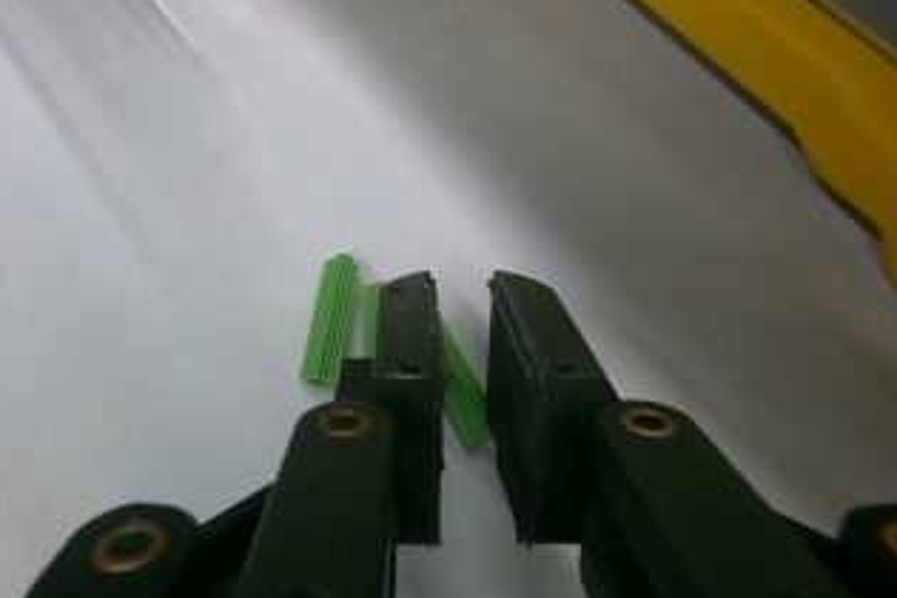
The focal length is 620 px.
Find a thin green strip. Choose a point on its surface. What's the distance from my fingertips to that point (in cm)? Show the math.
Where the fingertips would meet: at (457, 323), depth ≈ 11.2 cm
Thin green strip: at (340, 271), depth ≈ 11.6 cm
Forward = object depth - fingertip depth = 11.6 - 11.2 = 0.4 cm
Right of the fingertips ≈ -2.2 cm
Down from the fingertips ≈ -0.9 cm
Total distance = √(forward² + right² + down²) = √(0.4² + (-2.2)² + (-0.9)²) = 2.4 cm
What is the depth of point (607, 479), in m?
0.06
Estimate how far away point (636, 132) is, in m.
0.13
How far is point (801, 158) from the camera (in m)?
0.13
